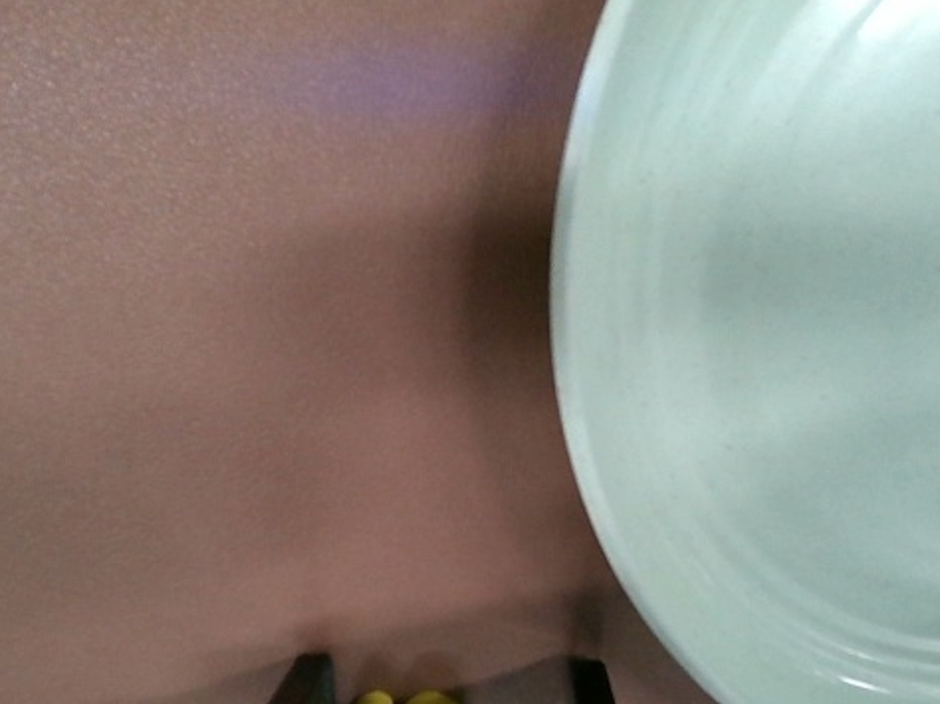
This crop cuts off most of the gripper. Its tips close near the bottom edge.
the green plate near x=857, y=342 position wrt fingertips = right by 7.4 cm; up by 7.7 cm; back by 1.8 cm
